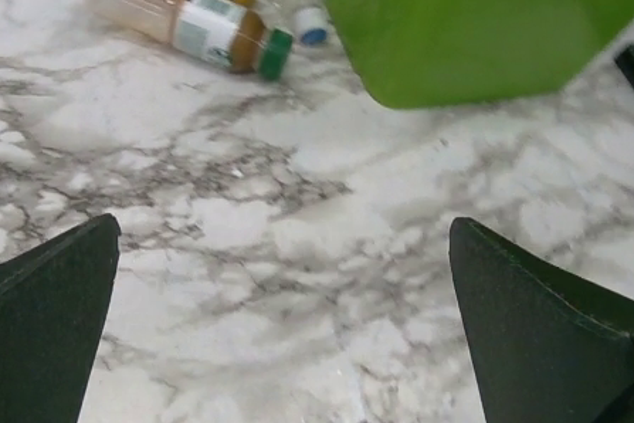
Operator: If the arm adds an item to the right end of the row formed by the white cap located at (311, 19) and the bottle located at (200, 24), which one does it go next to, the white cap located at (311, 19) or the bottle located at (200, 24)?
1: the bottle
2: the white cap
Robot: 2: the white cap
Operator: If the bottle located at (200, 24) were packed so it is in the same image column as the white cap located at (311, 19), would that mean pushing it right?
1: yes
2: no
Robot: 1: yes
